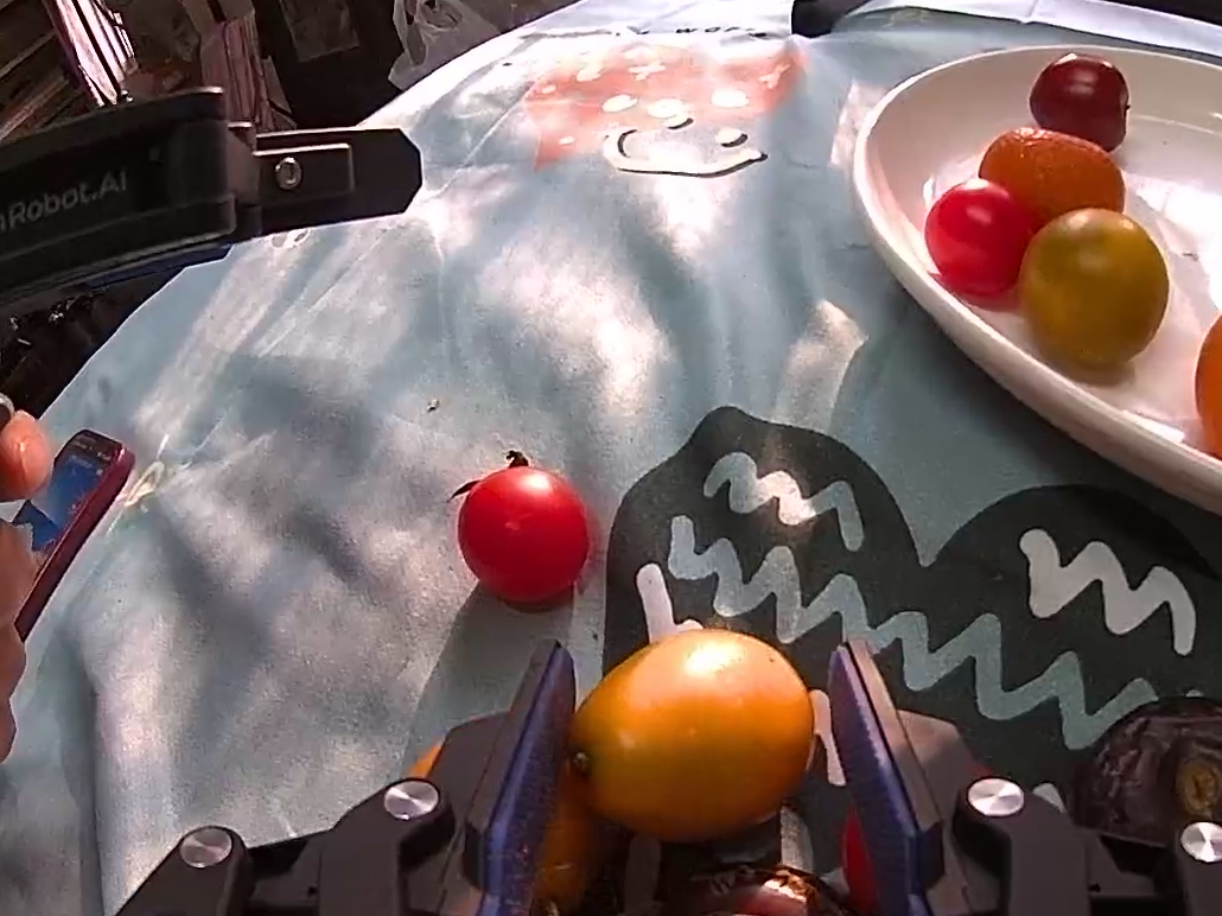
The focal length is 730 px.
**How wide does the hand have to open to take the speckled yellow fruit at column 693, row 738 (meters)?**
About 0.039 meters across.

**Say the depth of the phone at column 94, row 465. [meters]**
Around 0.244 meters.

